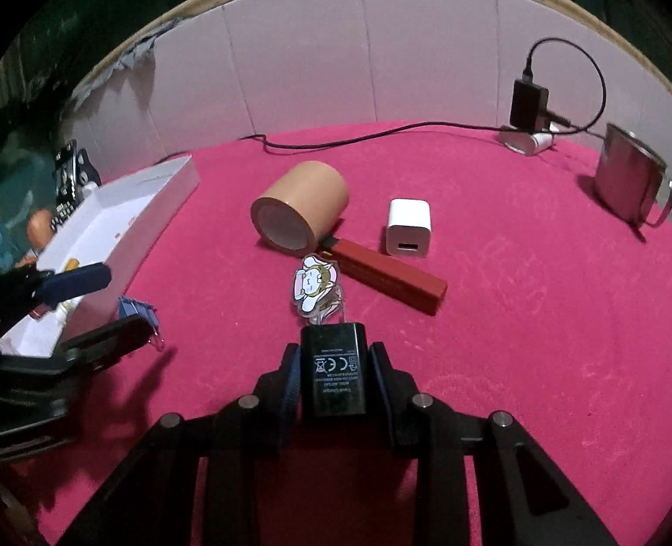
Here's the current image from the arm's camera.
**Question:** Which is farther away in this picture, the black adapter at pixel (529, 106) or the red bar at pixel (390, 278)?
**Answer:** The black adapter

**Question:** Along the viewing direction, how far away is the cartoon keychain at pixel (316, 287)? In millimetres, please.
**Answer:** Approximately 141 mm

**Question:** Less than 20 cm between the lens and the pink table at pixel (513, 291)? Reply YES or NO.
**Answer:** YES

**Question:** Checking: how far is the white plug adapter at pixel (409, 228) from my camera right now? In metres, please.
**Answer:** Approximately 0.151 m

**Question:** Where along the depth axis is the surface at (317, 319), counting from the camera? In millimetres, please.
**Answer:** Approximately 134 mm

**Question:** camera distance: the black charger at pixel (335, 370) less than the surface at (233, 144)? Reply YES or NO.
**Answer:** YES

